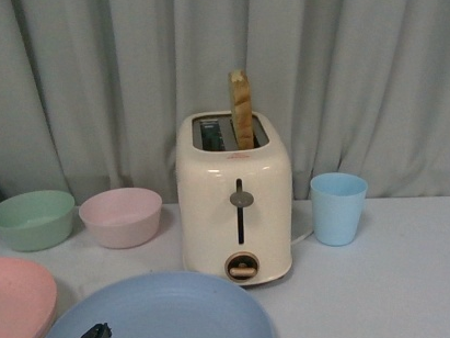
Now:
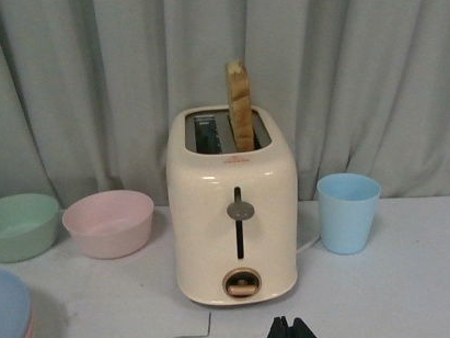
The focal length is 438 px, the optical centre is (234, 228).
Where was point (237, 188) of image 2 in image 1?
[238, 179]
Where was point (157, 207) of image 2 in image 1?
[164, 205]
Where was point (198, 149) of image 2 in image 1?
[204, 147]
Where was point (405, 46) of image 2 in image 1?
[389, 59]
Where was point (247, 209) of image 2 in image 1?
[248, 197]
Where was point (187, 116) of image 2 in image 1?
[194, 120]
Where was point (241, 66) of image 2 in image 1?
[243, 75]
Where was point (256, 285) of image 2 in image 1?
[255, 268]
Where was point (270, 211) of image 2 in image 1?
[268, 201]
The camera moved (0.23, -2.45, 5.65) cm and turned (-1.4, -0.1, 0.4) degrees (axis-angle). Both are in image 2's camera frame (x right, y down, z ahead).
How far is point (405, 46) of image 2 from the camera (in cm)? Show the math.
Same point in image 1: (389, 59)
Lens distortion: small
Corrected for the turn = (389, 59) rotated by (1.4, 0.1, -0.4) degrees = (390, 45)
Shift in x = 390 − 405 = -15 px
Pixels from centre = 390 − 234 = 156 px
Depth = (focal length × move right − pixels from centre × move ahead) / shift = (438 × 0.23 − 156 × 5.65) / (-15) = (100.74 − 881.4) / (-15) = -780.66 / (-15) = 52.0 cm
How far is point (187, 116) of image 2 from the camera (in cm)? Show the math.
Same point in image 1: (194, 120)
Lens distortion: small
Corrected for the turn = (194, 120) rotated by (1.4, 0.1, -0.4) degrees = (194, 109)
Shift in x = 194 − 187 = 7 px, too small to triangulate
Estimated depth ≈ 55.3 cm
